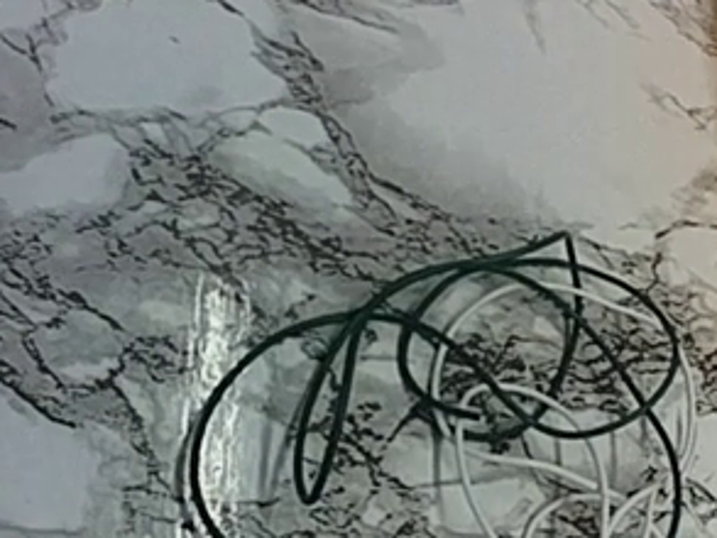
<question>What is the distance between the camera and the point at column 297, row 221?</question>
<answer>I'd say 19.4 cm.</answer>
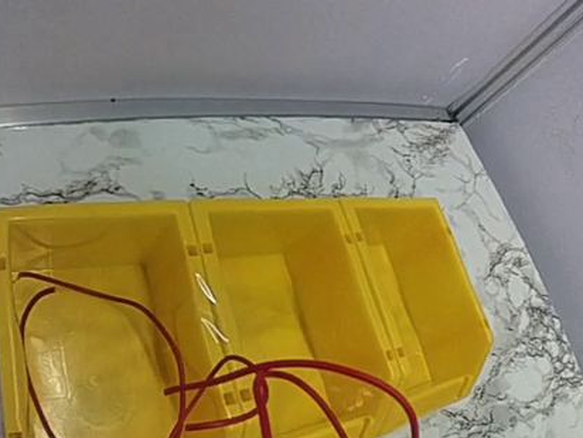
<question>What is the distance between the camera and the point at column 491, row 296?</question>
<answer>I'd say 53.0 cm.</answer>
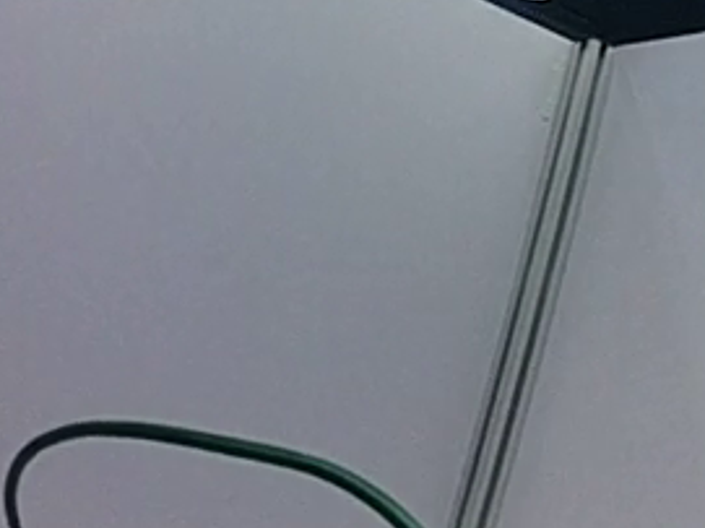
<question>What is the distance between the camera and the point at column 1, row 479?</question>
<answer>I'd say 64.2 cm.</answer>
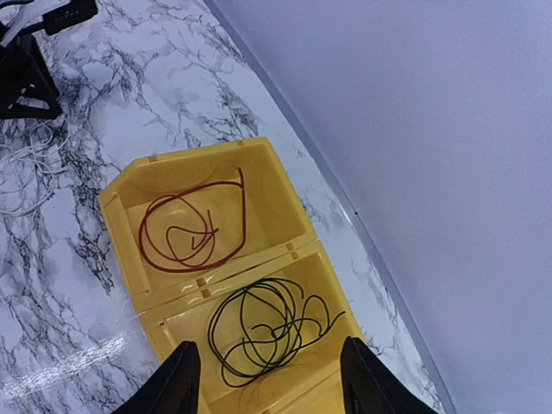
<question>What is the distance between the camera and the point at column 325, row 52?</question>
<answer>I'd say 38.1 cm.</answer>
